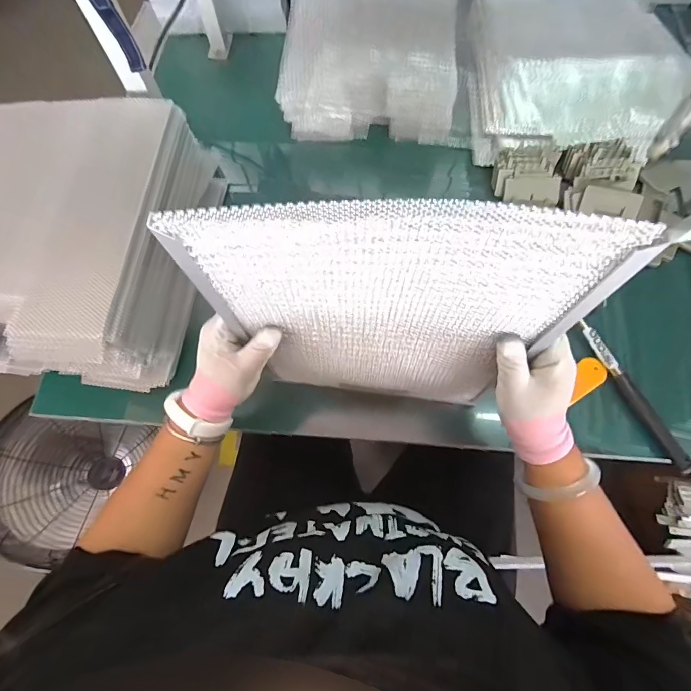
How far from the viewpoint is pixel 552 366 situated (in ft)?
1.081

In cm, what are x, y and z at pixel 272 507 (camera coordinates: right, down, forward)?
(-13.4, 29.8, 70.0)

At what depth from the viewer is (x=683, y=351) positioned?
25.53 inches

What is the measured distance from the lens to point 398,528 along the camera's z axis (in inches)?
13.15

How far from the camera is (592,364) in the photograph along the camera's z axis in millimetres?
524

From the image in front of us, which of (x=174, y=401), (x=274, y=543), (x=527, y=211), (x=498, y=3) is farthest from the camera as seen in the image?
(x=498, y=3)

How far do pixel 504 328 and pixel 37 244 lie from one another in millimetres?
508

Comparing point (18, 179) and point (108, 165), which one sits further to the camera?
point (108, 165)

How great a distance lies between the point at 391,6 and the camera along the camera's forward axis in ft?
2.090

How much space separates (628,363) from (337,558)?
744 millimetres

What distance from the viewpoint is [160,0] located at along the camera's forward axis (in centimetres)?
72.4

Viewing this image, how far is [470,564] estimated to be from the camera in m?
0.293

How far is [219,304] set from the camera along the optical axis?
30.8 centimetres

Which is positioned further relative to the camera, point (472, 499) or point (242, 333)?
point (472, 499)

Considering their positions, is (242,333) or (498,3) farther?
(498,3)

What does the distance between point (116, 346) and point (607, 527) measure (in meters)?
0.507

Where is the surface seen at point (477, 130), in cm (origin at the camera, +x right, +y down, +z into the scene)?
(22.0, -35.9, 63.5)

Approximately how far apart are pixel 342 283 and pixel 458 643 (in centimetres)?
25.4

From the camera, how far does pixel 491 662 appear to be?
0.240m

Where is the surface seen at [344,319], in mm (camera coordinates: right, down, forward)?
(-1, -22, 330)

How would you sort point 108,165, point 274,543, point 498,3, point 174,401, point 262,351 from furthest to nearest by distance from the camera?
point 498,3 → point 108,165 → point 174,401 → point 262,351 → point 274,543

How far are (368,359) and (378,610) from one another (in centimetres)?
21.6

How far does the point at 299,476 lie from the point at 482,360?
479 millimetres
